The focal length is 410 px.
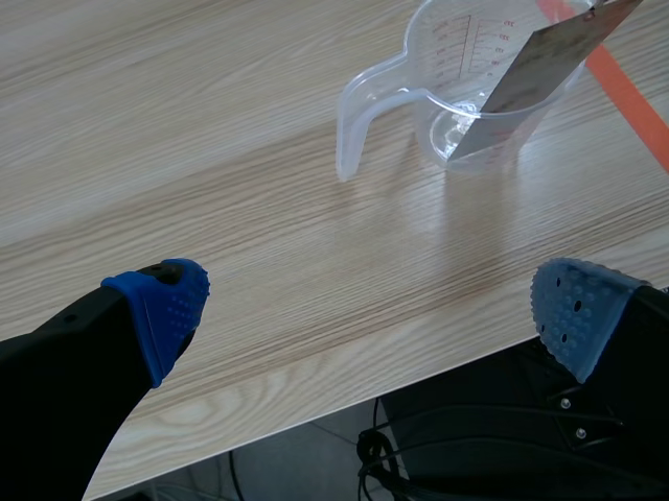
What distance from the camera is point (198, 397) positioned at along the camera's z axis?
0.866 ft

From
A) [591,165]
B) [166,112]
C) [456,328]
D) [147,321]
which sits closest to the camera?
[147,321]

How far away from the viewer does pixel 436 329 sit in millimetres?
256

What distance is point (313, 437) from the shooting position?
86.7 cm

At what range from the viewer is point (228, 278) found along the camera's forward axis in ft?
0.944

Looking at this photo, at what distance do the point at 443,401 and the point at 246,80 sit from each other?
0.345 m

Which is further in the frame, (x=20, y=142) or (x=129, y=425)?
(x=20, y=142)

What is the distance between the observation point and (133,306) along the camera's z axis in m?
0.081

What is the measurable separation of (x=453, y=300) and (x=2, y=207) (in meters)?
0.367

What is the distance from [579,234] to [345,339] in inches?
6.49

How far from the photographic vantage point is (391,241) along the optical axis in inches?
10.99

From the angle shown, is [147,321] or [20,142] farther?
[20,142]

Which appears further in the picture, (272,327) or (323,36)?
(323,36)

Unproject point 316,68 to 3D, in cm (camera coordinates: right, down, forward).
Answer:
(-1.8, -15.8, 33.9)

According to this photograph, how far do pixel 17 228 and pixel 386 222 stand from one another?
297 millimetres

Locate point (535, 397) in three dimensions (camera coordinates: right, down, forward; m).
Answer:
(0.200, 0.141, 0.412)

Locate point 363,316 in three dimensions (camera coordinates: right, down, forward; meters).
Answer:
(0.016, 0.038, 0.265)

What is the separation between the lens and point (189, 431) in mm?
257

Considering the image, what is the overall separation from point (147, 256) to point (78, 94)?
0.616 feet

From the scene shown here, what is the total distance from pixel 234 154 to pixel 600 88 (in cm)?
27.6

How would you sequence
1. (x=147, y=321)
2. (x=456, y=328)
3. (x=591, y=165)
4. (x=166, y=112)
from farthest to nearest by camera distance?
1. (x=166, y=112)
2. (x=591, y=165)
3. (x=456, y=328)
4. (x=147, y=321)

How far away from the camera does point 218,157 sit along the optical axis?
324 mm

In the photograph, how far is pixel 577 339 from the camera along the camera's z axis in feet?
0.309
